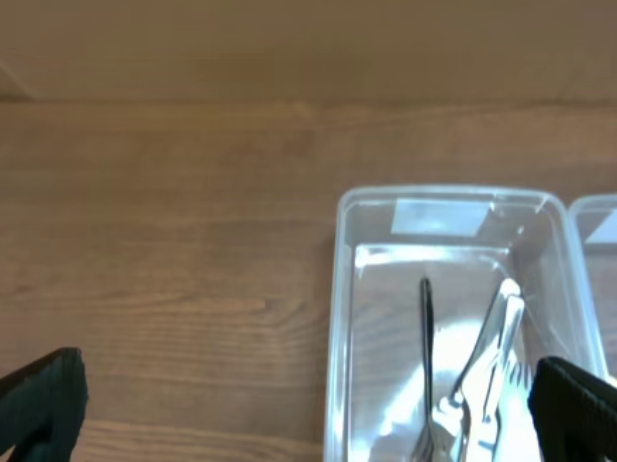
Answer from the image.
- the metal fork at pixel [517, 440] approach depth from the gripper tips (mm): 186
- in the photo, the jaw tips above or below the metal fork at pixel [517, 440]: above
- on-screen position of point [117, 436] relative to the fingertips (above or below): below
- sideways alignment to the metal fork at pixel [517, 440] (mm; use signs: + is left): -172
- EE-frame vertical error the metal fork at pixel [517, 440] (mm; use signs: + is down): 268
